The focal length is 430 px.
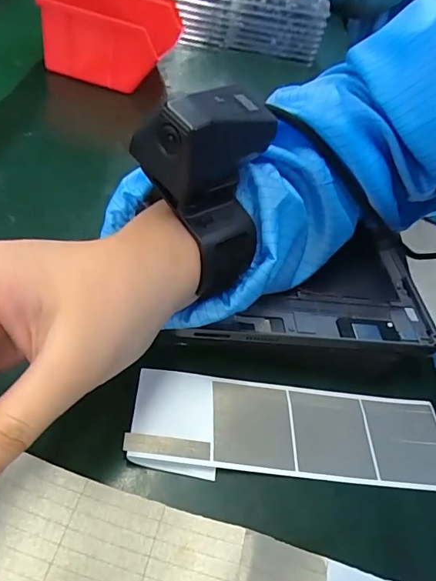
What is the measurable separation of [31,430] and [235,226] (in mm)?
131

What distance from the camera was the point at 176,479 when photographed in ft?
0.675

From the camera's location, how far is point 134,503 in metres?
0.193

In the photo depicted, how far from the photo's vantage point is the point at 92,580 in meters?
0.167

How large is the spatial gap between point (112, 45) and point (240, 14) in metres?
0.240

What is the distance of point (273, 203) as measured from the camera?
0.715 ft

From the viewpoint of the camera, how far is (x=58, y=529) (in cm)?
17.7

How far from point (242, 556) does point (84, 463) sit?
87 millimetres

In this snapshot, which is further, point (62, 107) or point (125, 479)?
point (62, 107)

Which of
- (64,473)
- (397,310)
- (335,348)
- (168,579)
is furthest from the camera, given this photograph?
(397,310)

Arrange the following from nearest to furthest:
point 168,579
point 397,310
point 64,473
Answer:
point 168,579 < point 64,473 < point 397,310

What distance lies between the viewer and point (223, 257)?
0.213 m

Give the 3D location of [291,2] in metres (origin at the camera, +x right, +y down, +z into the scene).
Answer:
(0.093, -0.378, 0.643)

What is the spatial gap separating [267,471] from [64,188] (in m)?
0.274

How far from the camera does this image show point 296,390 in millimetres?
259

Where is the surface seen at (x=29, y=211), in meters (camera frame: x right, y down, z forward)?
(-0.146, -0.060, 0.329)

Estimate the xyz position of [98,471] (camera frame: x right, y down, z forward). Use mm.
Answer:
(-60, 91, 200)

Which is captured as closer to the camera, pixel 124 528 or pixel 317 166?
pixel 124 528

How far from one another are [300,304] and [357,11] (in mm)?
838

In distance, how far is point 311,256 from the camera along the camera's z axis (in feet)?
0.918

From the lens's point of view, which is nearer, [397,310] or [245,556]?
[245,556]

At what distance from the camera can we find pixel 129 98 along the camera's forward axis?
0.498 metres

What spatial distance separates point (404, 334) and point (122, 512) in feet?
0.647
